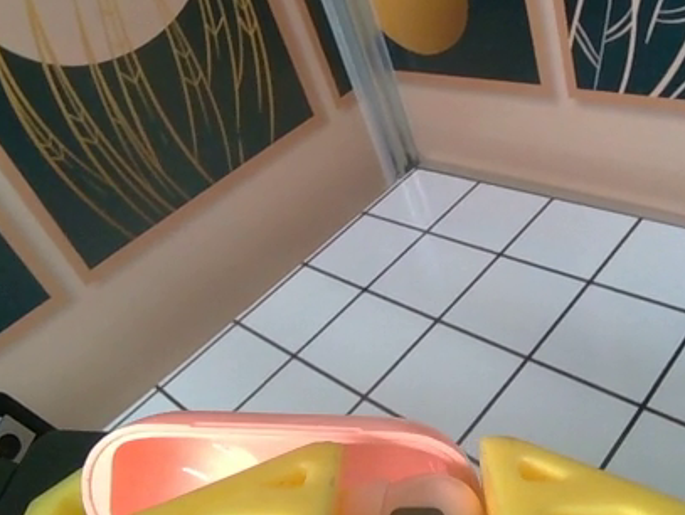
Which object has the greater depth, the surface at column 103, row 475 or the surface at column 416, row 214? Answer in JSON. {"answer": "surface at column 416, row 214"}
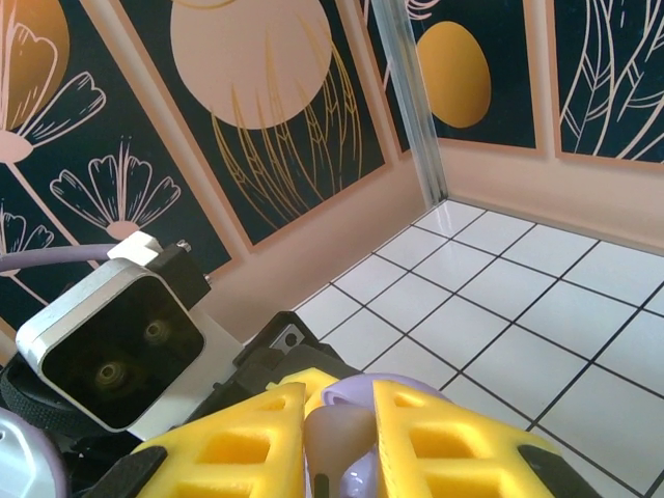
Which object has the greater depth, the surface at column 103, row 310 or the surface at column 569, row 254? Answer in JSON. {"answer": "surface at column 569, row 254"}
